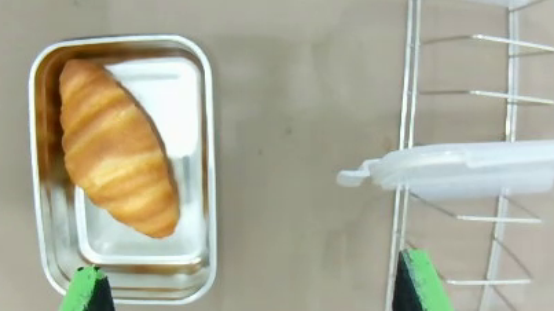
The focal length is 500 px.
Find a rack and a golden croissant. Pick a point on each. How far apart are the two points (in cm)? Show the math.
Rack: pixel (509, 212), depth: about 38.4 cm
Golden croissant: pixel (114, 150), depth: about 33.5 cm
Offset across the image: about 31.8 cm
Depth offset = 38.4 - 33.5 = 4.9 cm
Total distance = sqrt(offset across the image^2 + depth offset^2) = sqrt(31.8^2 + 4.9^2) = 32.2 cm
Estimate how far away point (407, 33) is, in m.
0.368
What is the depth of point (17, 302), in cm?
40.2
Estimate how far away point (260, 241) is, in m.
0.392
